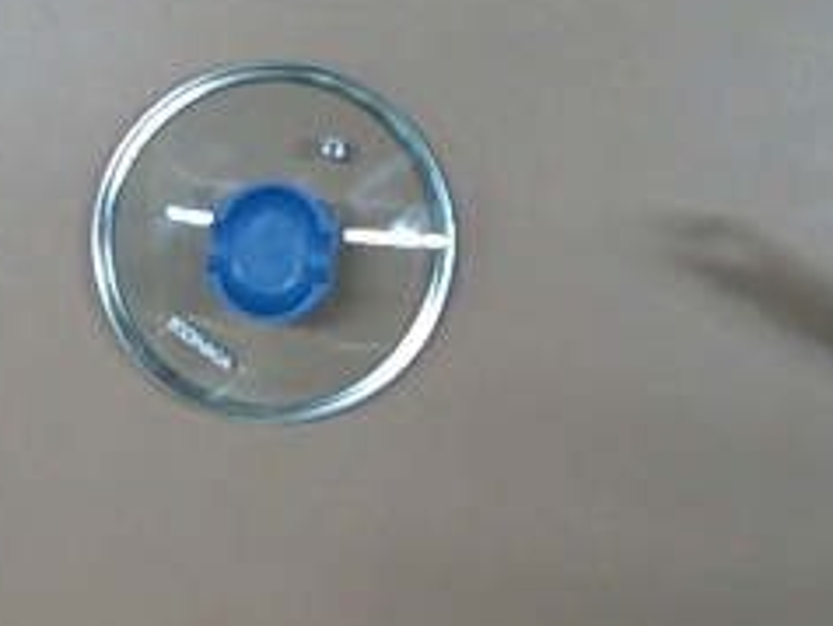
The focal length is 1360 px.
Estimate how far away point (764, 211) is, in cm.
64.7
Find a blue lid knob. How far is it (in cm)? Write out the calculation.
Pixel: (271, 264)
Opposite edges: (265, 320), (279, 185)
Span in pixels = sqrt((279 - 265)**2 + (320 - 185)**2) = 136 px
Actual span ~ 6.0 cm
Distance = focal length * actual span / span in pixels = 1360 * 6.0 / 136 = 60.0 cm
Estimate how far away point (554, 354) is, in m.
0.660
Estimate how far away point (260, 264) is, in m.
0.602
